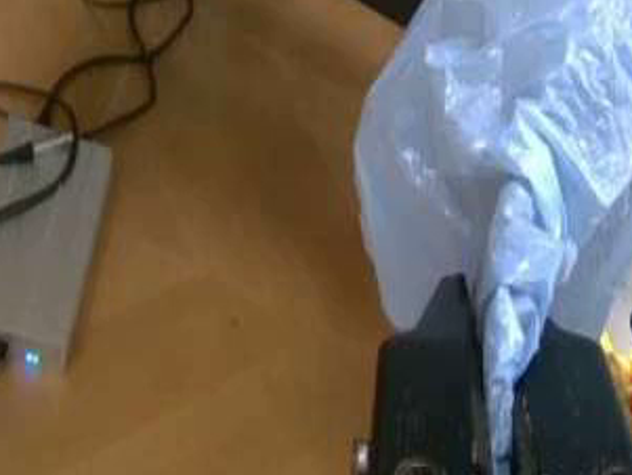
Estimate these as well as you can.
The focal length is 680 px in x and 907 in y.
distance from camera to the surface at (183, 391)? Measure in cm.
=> 97.0 cm
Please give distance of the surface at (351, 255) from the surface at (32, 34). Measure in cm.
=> 56.1 cm
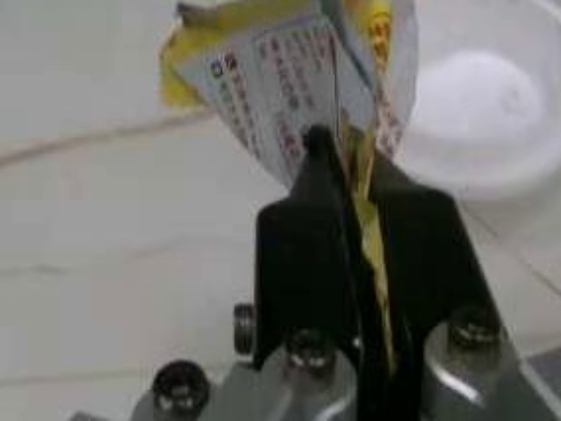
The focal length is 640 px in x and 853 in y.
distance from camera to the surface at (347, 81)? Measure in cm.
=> 13.4 cm
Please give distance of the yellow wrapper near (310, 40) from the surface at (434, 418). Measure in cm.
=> 6.9 cm
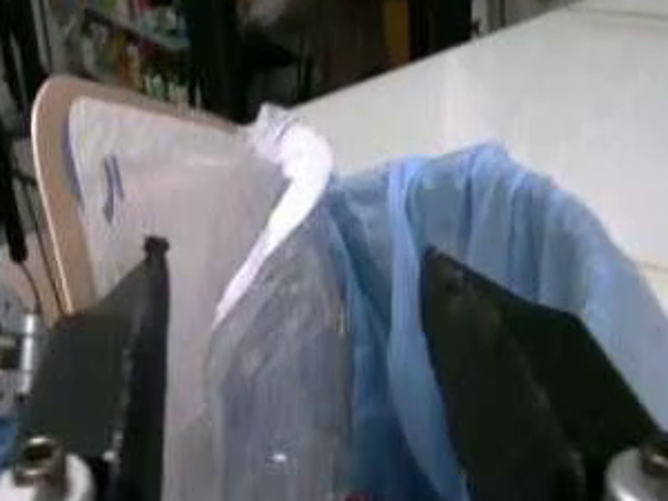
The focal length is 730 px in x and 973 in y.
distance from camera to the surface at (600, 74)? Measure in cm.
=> 64.3 cm
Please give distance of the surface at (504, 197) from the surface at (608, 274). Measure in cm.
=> 4.2 cm
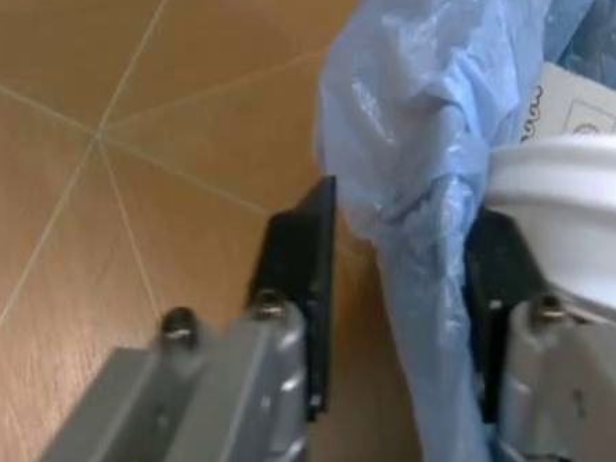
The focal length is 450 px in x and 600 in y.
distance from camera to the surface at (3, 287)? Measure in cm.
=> 31.3 cm
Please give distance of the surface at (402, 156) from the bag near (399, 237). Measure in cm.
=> 1.6 cm
